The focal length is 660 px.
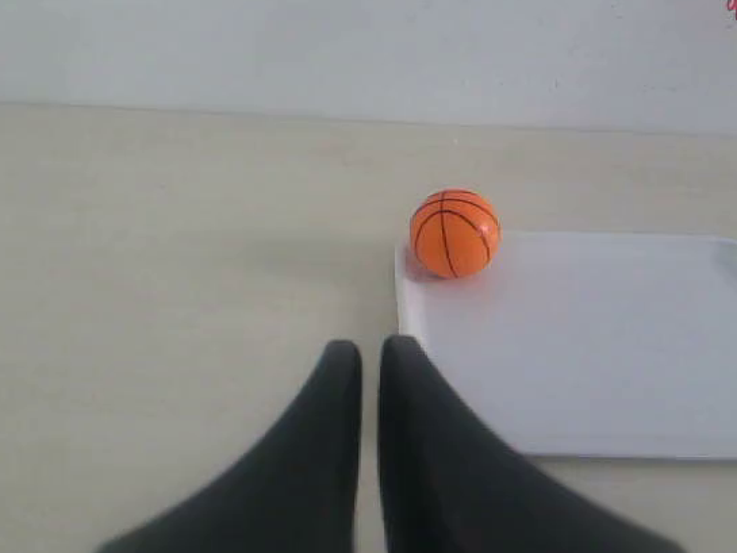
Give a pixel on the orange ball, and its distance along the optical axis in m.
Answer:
(455,231), 0.418 m

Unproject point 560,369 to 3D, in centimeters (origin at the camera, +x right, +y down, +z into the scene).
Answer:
(11.1, 5.3, 38.8)

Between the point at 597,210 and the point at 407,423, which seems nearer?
the point at 407,423

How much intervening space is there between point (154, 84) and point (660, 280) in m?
0.49

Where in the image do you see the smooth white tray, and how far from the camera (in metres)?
(644, 377), 0.385 metres

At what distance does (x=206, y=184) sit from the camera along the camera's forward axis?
55.1 centimetres

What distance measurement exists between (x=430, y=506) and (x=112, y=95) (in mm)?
679

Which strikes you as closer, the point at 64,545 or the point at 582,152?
the point at 64,545

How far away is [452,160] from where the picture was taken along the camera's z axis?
0.60m

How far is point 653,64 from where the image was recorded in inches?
23.95

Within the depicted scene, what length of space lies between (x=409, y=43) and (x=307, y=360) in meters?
0.35

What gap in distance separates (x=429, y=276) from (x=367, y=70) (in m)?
0.26

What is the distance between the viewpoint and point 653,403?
0.37m

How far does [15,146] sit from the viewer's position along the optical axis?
23.41 inches

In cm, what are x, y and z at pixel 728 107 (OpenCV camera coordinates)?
(34.3, -16.1, 63.1)

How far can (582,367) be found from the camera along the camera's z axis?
38.9 centimetres

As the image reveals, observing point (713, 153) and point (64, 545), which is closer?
point (64, 545)

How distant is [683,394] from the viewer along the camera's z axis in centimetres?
37.5

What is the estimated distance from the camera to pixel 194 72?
0.64 m
